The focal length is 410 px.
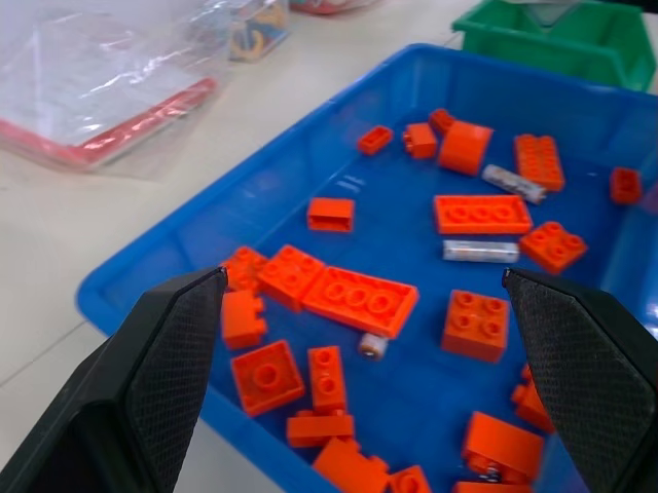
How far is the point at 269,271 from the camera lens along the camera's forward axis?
235mm

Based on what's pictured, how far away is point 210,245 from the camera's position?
23.4 cm

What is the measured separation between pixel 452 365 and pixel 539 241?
102 mm

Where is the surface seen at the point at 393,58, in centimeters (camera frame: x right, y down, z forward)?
(5.5, -16.4, 34.5)

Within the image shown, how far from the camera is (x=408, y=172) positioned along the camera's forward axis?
1.054ft

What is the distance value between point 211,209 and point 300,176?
0.08 metres

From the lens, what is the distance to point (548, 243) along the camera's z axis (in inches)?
9.97

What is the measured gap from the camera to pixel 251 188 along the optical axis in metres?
0.25

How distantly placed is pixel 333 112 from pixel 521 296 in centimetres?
23.1

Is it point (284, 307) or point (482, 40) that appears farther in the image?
point (482, 40)

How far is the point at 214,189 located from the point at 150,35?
27.4 centimetres

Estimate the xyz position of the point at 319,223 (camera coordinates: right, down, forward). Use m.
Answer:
(-0.007, -0.017, 0.278)

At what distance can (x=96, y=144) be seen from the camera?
339 millimetres

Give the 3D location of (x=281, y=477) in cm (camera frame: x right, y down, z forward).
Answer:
(-1.6, 7.5, 13.1)

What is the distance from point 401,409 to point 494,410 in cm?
4.4

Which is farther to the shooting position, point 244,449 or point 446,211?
point 446,211

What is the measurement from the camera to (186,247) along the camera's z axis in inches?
8.68

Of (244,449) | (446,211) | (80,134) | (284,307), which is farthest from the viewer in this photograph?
(80,134)

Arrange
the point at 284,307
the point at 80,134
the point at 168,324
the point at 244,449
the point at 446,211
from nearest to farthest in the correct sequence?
the point at 168,324, the point at 244,449, the point at 284,307, the point at 446,211, the point at 80,134

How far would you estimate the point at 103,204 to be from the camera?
311mm

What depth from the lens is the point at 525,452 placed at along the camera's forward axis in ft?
0.55

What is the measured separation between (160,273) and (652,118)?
34.8 cm

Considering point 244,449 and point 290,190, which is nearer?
point 244,449
